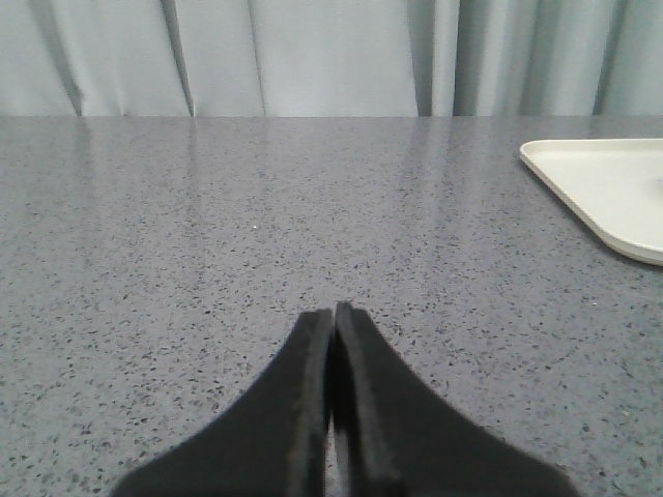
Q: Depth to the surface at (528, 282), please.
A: Approximately 282 mm.
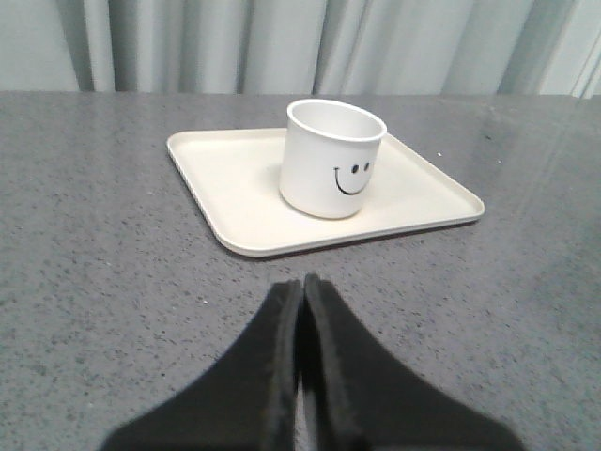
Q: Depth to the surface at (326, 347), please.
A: Approximately 85 mm.
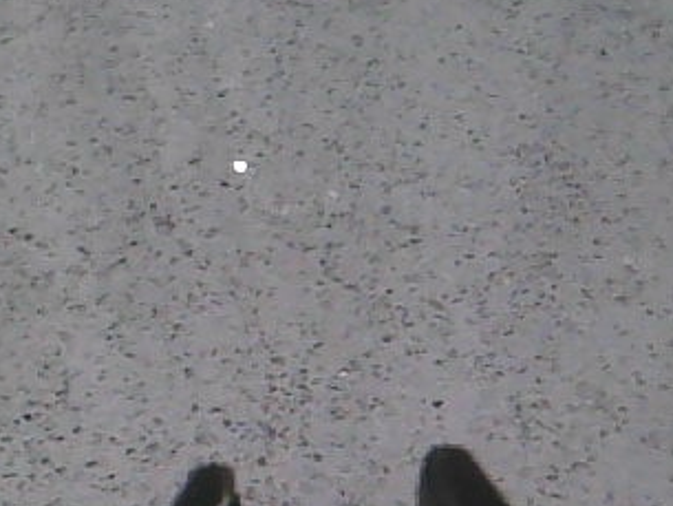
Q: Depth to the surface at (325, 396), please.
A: Approximately 293 mm.
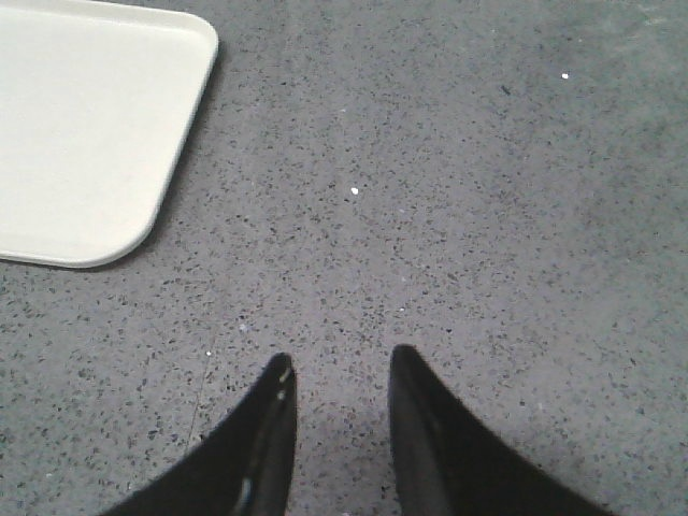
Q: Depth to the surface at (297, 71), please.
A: Approximately 390 mm.
